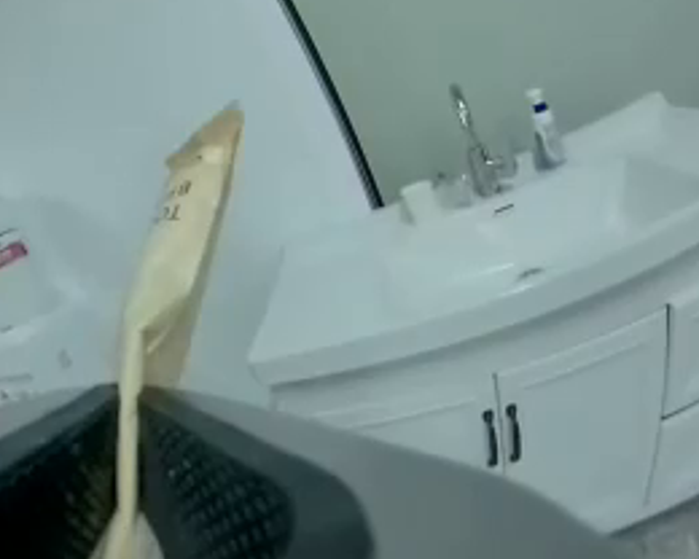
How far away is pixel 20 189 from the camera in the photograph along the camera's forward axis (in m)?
0.896

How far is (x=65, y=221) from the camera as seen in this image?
0.961 m

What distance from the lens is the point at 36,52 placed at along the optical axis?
0.730 meters

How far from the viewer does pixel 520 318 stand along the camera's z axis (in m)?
0.687

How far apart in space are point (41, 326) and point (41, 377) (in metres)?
0.154

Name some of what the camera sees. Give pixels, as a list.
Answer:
- pack (176, 229)

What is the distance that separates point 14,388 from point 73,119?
81.5 centimetres

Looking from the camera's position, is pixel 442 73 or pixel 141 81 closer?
pixel 141 81

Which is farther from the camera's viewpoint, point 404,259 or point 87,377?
point 87,377

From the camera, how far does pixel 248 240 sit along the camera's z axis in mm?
1042

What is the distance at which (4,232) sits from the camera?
32.66 inches

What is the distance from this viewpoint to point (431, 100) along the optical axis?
41.70 inches

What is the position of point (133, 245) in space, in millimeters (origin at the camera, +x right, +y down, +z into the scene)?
(-585, -78, 1016)

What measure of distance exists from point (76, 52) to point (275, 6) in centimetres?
53.3

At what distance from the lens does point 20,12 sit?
0.668 m

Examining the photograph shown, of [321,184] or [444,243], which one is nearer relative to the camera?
[444,243]

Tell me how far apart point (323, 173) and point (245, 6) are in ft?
1.437

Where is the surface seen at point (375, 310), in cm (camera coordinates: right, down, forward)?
(4.3, 5.1, 72.6)
